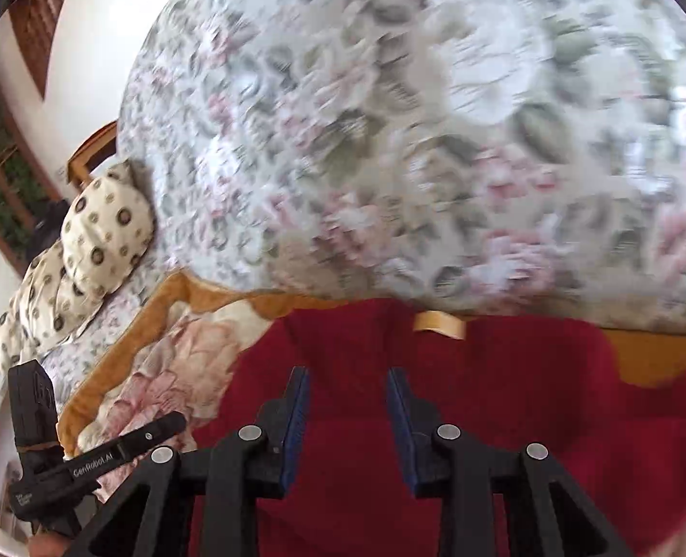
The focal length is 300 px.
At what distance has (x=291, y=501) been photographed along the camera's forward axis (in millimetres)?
160

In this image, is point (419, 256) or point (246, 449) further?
point (419, 256)

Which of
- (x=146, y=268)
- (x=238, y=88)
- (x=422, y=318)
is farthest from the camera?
(x=146, y=268)

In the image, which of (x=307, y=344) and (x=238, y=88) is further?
(x=238, y=88)

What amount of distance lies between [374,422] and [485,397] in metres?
0.081

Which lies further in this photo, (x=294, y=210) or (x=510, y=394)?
(x=294, y=210)

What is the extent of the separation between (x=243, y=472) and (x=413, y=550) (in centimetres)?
14.0

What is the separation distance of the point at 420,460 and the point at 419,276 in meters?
0.231

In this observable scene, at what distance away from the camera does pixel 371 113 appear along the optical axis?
24.4 centimetres

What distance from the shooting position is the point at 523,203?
7.73 inches

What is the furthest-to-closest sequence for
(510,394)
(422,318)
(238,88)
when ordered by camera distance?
(238,88), (422,318), (510,394)

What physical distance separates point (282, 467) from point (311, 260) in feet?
0.992

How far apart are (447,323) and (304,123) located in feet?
0.823

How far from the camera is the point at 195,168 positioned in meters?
0.436

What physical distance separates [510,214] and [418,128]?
0.104m

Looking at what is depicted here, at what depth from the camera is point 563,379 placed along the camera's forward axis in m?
0.139

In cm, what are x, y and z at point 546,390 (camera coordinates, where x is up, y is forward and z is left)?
(-6.8, 14.6, -13.0)

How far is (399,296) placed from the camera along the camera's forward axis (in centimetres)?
30.9

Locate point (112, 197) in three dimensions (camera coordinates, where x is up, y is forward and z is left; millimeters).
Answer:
(171, 440, 452)

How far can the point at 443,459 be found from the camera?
6.5 centimetres

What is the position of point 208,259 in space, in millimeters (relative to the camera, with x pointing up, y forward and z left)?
(36, 493, 239)

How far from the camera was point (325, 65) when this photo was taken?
252mm

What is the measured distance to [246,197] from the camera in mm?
379
